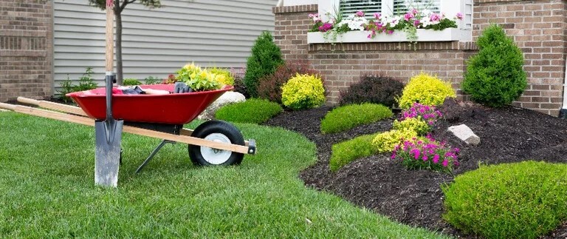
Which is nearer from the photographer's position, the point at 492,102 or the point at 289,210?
the point at 289,210

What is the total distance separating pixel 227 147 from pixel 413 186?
1729mm

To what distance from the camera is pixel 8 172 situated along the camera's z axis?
255 inches

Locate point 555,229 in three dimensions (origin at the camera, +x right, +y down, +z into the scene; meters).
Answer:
(1.66, 0.67, 4.59)

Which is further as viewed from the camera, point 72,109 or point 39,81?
point 39,81

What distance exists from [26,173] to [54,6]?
8.10 metres

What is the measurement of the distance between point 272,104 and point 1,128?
143 inches

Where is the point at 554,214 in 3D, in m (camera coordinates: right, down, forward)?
(1.64, 0.57, 4.56)

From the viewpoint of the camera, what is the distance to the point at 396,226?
4.74 m

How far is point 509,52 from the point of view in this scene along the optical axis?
977 cm

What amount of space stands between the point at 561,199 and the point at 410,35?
6.48 metres

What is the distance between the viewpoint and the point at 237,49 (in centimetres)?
1834

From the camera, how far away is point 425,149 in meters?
5.94

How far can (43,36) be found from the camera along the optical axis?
528 inches

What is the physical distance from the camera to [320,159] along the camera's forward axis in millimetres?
7707

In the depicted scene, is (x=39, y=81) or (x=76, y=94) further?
(x=39, y=81)

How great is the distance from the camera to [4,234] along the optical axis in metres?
4.46

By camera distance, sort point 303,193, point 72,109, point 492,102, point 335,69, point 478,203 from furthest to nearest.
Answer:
1. point 335,69
2. point 492,102
3. point 72,109
4. point 303,193
5. point 478,203

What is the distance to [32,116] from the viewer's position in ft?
34.6

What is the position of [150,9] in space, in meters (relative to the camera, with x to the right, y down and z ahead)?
(-2.81, -2.34, 15.95)

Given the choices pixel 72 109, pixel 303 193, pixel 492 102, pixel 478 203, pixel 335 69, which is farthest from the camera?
pixel 335 69

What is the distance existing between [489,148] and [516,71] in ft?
9.10

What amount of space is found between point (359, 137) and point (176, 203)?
2567 mm
